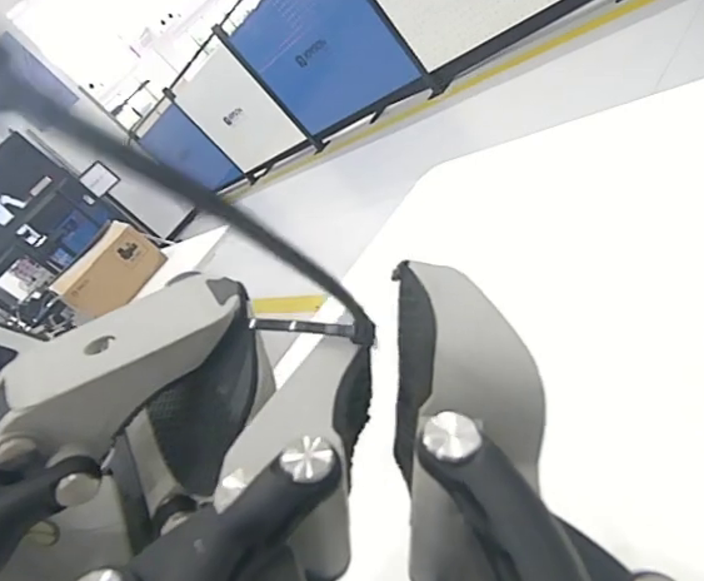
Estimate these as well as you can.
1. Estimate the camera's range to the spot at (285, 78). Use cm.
359.1 centimeters
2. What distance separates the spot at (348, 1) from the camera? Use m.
2.917 meters
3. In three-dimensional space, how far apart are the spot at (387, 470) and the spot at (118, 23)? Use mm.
7739 millimeters
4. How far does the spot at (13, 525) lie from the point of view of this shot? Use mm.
113 millimeters
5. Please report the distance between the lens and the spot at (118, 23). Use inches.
271.0 inches
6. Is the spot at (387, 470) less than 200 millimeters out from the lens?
No
